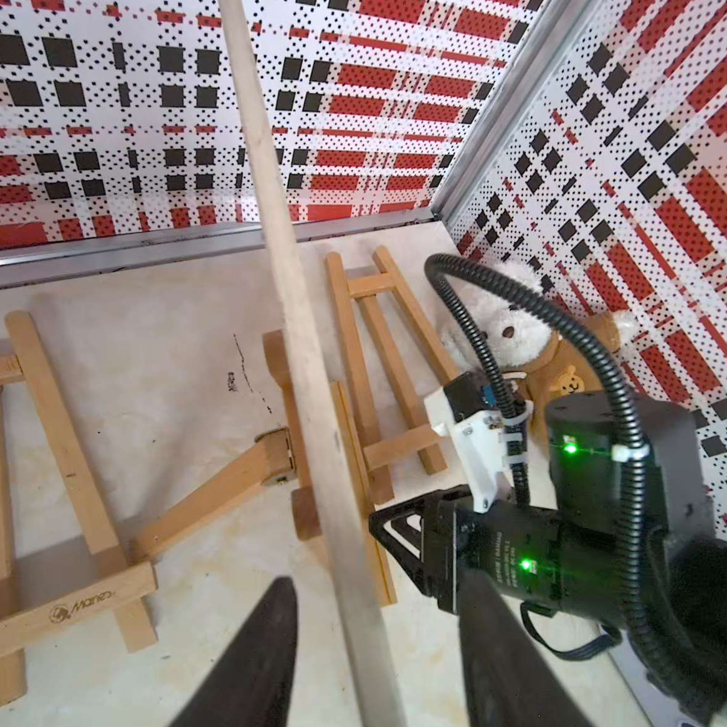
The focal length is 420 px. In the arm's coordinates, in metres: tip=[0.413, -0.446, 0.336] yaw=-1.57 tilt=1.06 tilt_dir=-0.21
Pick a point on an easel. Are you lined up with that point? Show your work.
Easel: at (389, 351)
Going straight down, the gripper lands at: (242, 625)
Offset right in the image ~ 0.124 m
Offset up in the image ~ 0.262 m
Image right, in the arm's axes = (cos(yaw), sin(yaw)) = (cos(-1.57), sin(-1.57)) = (0.001, -1.000)
Image up, in the arm's axes = (-sin(yaw), cos(yaw)) = (1.000, 0.001)
Move = offset right * image right + offset up * image up = 0.124 * (0.001, -1.000) + 0.262 * (1.000, 0.001) = (0.262, -0.124) m
New position = tip + move = (0.413, -0.446) + (0.262, -0.124) = (0.675, -0.570) m
Length of the move = sqrt(0.262**2 + (-0.124)**2) = 0.290 m
Lined up (within 0.02 m)? 0.290 >= 0.02, so no
